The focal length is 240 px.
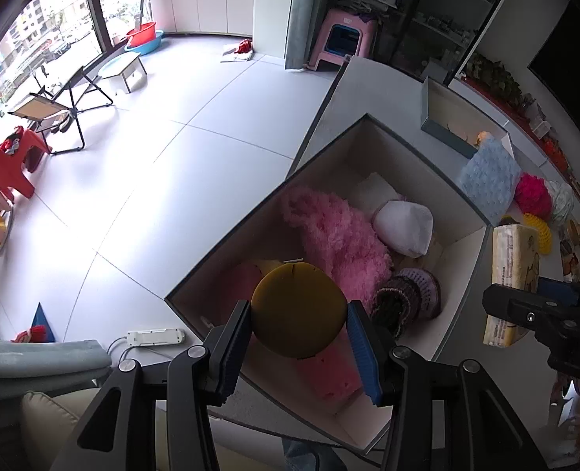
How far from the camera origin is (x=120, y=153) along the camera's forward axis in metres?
0.956

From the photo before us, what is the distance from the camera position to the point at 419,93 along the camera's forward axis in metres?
0.439

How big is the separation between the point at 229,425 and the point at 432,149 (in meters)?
0.938

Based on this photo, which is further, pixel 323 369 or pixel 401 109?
pixel 401 109

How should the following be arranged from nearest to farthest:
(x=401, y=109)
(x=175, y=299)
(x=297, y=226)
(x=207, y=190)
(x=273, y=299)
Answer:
(x=273, y=299)
(x=175, y=299)
(x=297, y=226)
(x=401, y=109)
(x=207, y=190)

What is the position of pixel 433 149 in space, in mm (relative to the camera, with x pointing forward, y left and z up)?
(376, -267, 164)

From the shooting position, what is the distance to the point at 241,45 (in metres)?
1.287

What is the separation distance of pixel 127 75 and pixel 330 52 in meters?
1.325

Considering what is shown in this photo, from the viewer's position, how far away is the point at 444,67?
1121 millimetres

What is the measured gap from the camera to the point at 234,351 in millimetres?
81

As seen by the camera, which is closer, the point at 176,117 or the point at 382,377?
the point at 382,377

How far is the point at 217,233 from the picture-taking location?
0.847 meters

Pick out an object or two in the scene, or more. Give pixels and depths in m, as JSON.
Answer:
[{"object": "white pouch", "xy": [405, 230], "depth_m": 0.212}, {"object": "open storage box", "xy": [408, 175], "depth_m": 0.261}]

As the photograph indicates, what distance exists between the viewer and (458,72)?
1.074m

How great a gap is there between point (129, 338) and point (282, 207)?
0.812m

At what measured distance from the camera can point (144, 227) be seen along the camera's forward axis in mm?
829

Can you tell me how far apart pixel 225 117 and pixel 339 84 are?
83.1 cm

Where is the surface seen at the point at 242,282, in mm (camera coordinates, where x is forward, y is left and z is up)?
(206, 41, -40)
